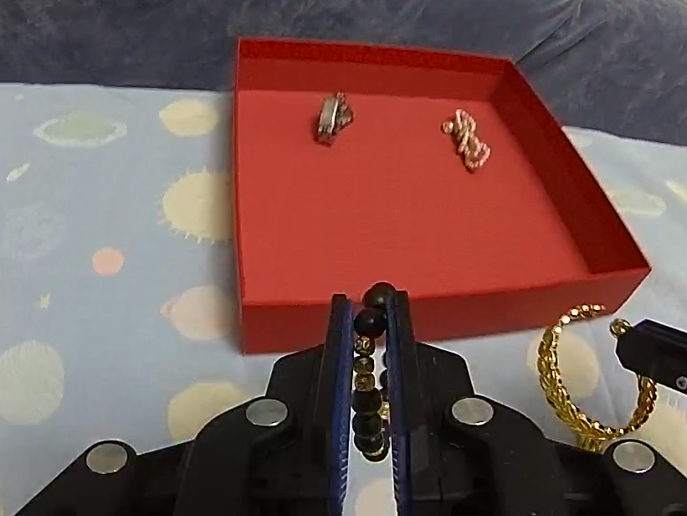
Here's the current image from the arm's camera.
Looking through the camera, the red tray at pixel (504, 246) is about 346 millimeters away.
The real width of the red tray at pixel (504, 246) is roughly 249 millimeters.
